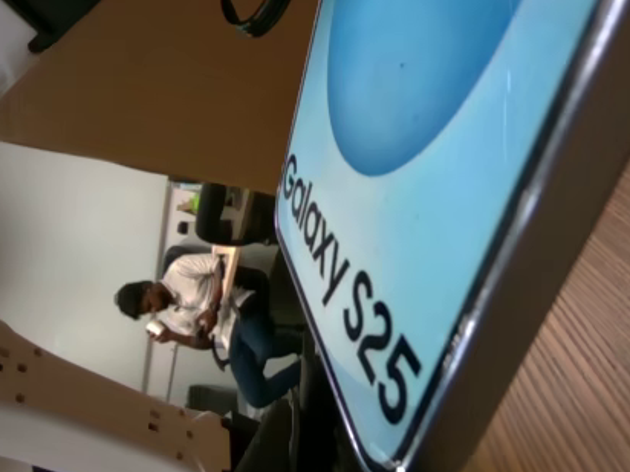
The nearer to the camera, of the spot at pixel 274,373 and the spot at pixel 184,353, is the spot at pixel 274,373.
Looking through the camera, the spot at pixel 60,69 is about 0.69 m away.
Between the spot at pixel 191,100 and the spot at pixel 172,240, the one that comes first in depth is the spot at pixel 191,100.
Relative to the camera, the spot at pixel 138,265 sits at a depth of 2.62 m.
The photo places the spot at pixel 107,271 at a depth of 2.62 m.
